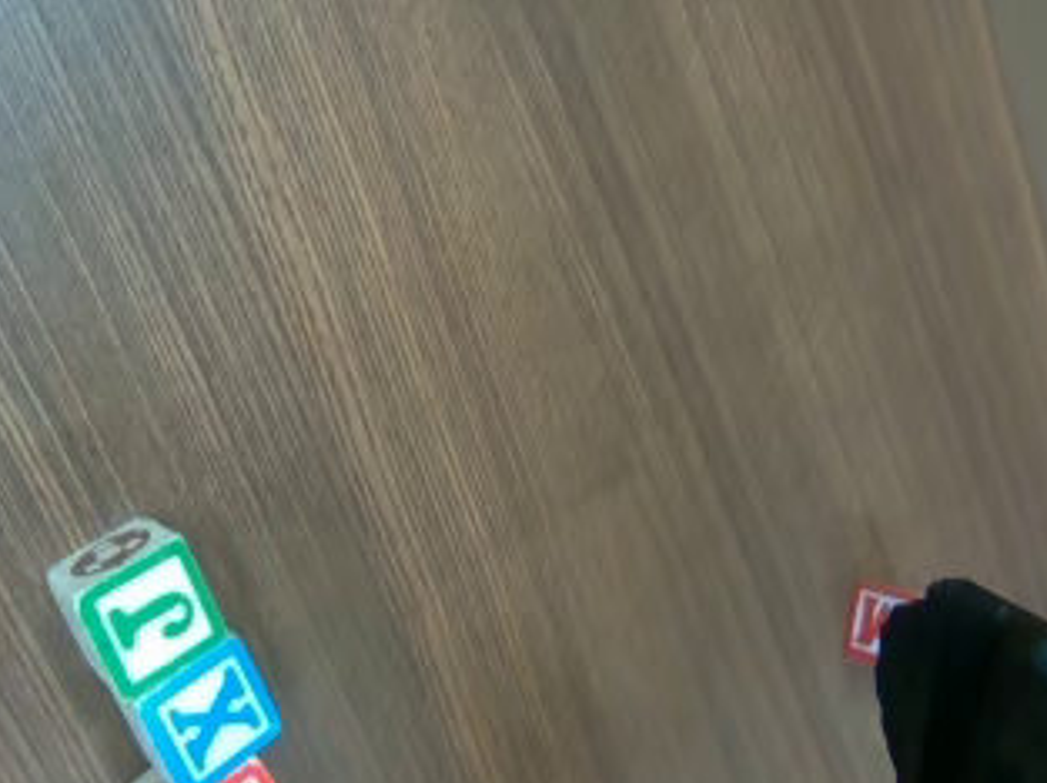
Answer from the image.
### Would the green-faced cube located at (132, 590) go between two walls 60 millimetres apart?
Yes

